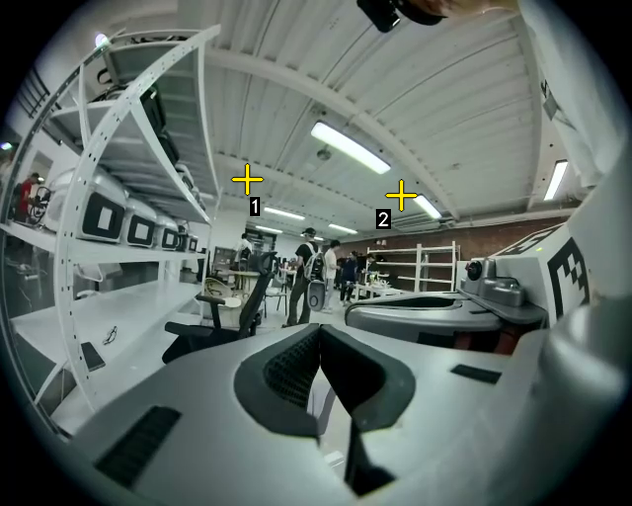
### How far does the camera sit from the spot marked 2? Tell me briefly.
It's about 2.98 metres away.

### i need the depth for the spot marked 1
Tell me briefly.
3.11 metres or so.

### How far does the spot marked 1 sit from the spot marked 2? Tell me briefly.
My estimate is 3.56 metres.

